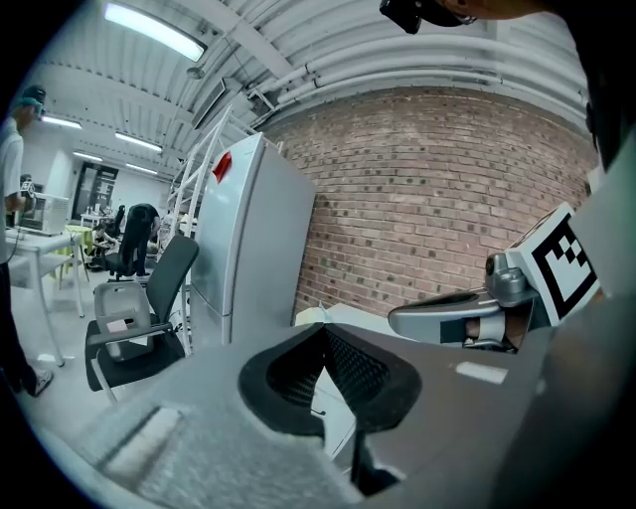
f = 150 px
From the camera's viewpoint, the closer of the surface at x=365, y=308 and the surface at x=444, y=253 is the surface at x=444, y=253.
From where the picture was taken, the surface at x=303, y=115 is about 126.3 centimeters away.
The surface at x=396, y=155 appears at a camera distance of 80.3 centimeters.
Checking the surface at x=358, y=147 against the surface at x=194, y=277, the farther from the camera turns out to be the surface at x=358, y=147.
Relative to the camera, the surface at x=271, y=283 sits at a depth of 79.7 centimeters.
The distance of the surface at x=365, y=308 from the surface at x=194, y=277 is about 104.4 centimeters.
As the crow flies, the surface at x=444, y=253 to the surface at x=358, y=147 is 89.0 centimeters.
